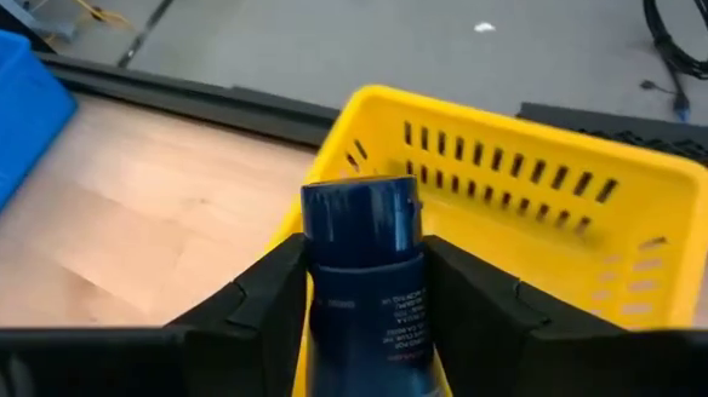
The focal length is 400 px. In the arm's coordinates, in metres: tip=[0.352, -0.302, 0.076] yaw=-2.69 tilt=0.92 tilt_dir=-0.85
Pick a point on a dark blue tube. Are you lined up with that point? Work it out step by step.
Dark blue tube: pixel (359, 223)
Spot straight below the gripper: (361, 250)
Error right in the image ≈ 0.006 m
Error up in the image ≈ -0.003 m
Image right, in the arm's axes = (cos(yaw), sin(yaw)) = (cos(-2.69), sin(-2.69)) = (-0.900, -0.436)
Image up, in the arm's axes = (-sin(yaw), cos(yaw)) = (0.436, -0.900)
Move = error right × image right + error up × image up = 0.006 × (-0.900, -0.436) + (-0.003) × (0.436, -0.900) = (-0.007, 0.000) m
New position = tip + move = (0.352, -0.302) + (-0.007, 0.000) = (0.345, -0.302) m
Distance to move = √((-0.007)² + 0.000²) = 0.007 m
Lined up (within 0.02 m)? 0.007 < 0.02, so yes
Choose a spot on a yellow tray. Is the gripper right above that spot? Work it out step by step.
Yellow tray: pixel (502, 191)
Spot straight below the gripper: (361, 250)
Error right in the image ≈ 0.046 m
Error up in the image ≈ 0.035 m
Image right, in the arm's axes = (cos(yaw), sin(yaw)) = (cos(-2.69), sin(-2.69)) = (-0.900, -0.436)
Image up, in the arm's axes = (-sin(yaw), cos(yaw)) = (0.436, -0.900)
Move = error right × image right + error up × image up = 0.046 × (-0.900, -0.436) + 0.035 × (0.436, -0.900) = (-0.026, -0.052) m
New position = tip + move = (0.352, -0.302) + (-0.026, -0.052) = (0.326, -0.354) m
Distance to move = √((-0.026)² + (-0.052)²) = 0.058 m
Lined up (within 0.02 m)? 0.058 ≥ 0.02, so no
